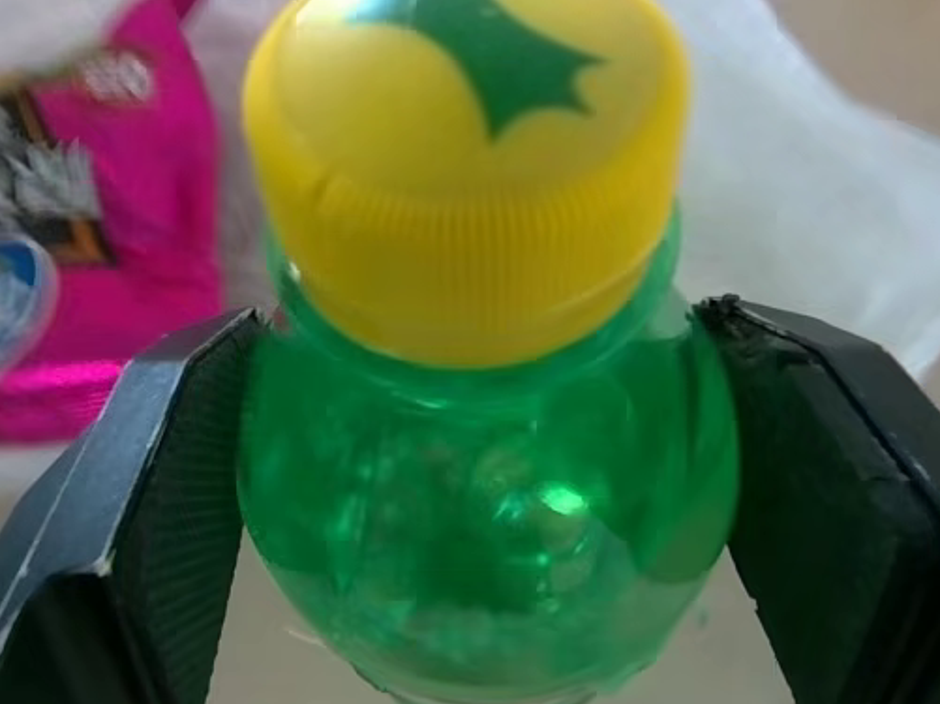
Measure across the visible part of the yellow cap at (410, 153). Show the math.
True size: about 3.6 cm
Edges: (252, 153), (678, 153)
Size in pixels = 678 - 252 = 426 px
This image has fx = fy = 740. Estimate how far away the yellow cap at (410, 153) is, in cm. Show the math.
Distance = focal length * true size / size in pixels = 740 * 3.6 / 426 = 6.3 cm
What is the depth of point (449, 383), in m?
0.067
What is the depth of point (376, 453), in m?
0.072
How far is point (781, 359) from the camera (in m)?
0.073
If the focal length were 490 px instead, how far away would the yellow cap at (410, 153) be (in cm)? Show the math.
Distance = focal length * true size / size in pixels = 490 * 3.6 / 426 = 4.1 cm
